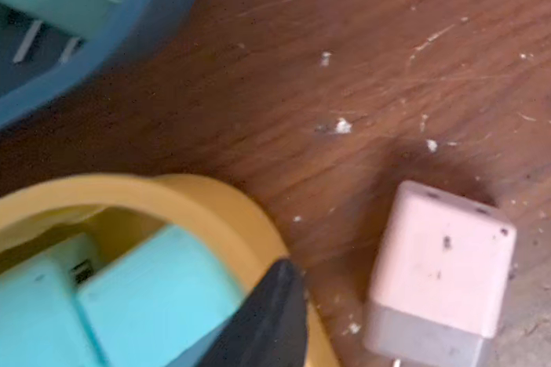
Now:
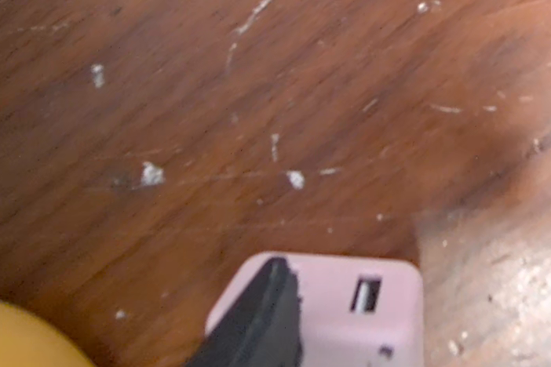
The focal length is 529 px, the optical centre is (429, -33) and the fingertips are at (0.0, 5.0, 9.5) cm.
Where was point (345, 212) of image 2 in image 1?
[457, 172]
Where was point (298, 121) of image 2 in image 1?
[440, 109]
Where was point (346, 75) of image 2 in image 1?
[473, 87]
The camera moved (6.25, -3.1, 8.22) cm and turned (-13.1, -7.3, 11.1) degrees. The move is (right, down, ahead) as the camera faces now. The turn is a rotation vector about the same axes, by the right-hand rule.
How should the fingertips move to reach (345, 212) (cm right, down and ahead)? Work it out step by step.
Same point in image 1: (457, 172)
Lens distortion: small
Corrected for the turn = (457, 172) rotated by (13.1, 7.3, -11.1) degrees = (548, 30)
Parallax in x = 548 - 345 = 203 px
Pixels from centre = 548 - 429 = 119 px
Depth = (focal length * move right - pixels from centre * move ahead) / parallax = (529 * 6.25 - 119 * 8.22) / 203 = (3306.25 - 978.18) / 203 = 2328.07 / 203 = 11.5 cm
Right of the camera: about -1.8 cm
Down from the camera: about 5.0 cm
Offset = (right, down, depth) - fingertips = (-1.8, 5.0, 11.5) - (0.0, 5.0, 9.5) = (-1.8, 0.0, 2.0) cm
Would closing now pinch that exact spot? no
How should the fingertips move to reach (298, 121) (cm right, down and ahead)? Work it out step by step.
Same point in image 1: (440, 109)
Lens distortion: small
Corrected for the turn = (440, 109) rotated by (13.1, 7.3, -11.1) degrees = (522, -25)
Parallax in x = 522 - 298 = 224 px
Pixels from centre = 522 - 429 = 93 px
Depth = (focal length * move right - pixels from centre * move ahead) / parallax = (529 * 6.25 - 93 * 8.22) / 224 = (3306.25 - 764.46) / 224 = 2541.79 / 224 = 11.3 cm
Right of the camera: about -2.8 cm
Down from the camera: about 3.1 cm
Offset = (right, down, depth) - fingertips = (-2.8, 3.1, 11.3) - (0.0, 5.0, 9.5) = (-2.8, -1.9, 1.8) cm
Would closing now pinch that exact spot? no
